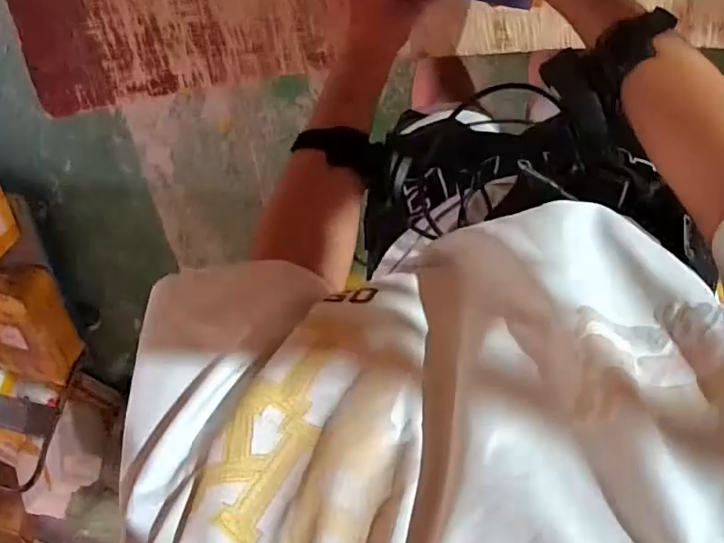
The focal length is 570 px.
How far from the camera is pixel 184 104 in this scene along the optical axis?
1.468m

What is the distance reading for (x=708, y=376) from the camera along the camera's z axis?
22.2cm

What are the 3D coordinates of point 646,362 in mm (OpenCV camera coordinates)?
(134, 46, 243)

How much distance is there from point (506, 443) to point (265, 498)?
0.115 metres

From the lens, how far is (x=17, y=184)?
169.8 cm

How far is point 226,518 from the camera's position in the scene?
9.33 inches

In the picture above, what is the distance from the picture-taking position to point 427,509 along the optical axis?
0.719 feet

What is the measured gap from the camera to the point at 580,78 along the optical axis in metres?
0.373

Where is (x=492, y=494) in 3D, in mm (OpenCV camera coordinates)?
(48, 87, 203)

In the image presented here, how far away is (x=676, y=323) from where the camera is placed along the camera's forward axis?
0.255 metres

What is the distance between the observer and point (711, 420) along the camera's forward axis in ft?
0.686

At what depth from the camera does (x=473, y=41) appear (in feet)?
2.042

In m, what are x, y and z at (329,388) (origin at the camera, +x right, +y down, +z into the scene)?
(-0.019, 0.063, 0.302)
